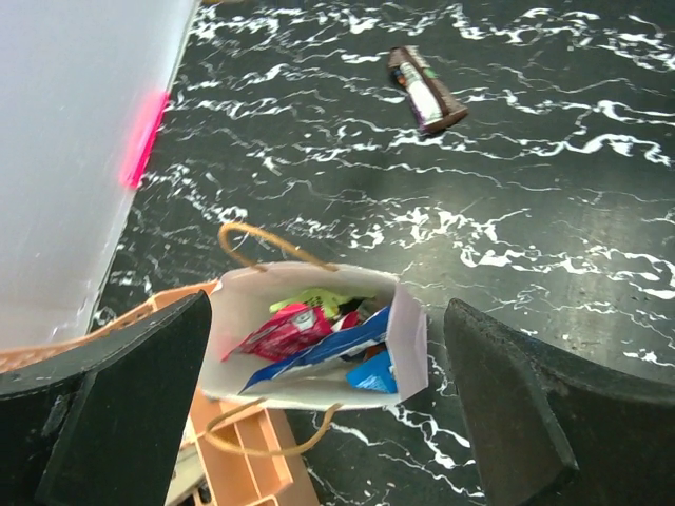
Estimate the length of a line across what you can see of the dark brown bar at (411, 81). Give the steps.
Actual span ≈ 11.8 cm
Edge pixels: (389, 55), (449, 126)
Apparent span = √((449 - 389)² + (126 - 55)²) = 93 px
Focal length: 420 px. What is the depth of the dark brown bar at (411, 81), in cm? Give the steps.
Depth = focal length · actual span / apparent span = 420 · 11.8 / 93 = 53.3 cm
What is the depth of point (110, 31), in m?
0.566
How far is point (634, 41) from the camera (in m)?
0.455
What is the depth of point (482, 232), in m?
0.463
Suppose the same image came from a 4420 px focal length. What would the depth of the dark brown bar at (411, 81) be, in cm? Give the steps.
Depth = focal length · actual span / apparent span = 4420 · 11.8 / 93 = 560.8 cm
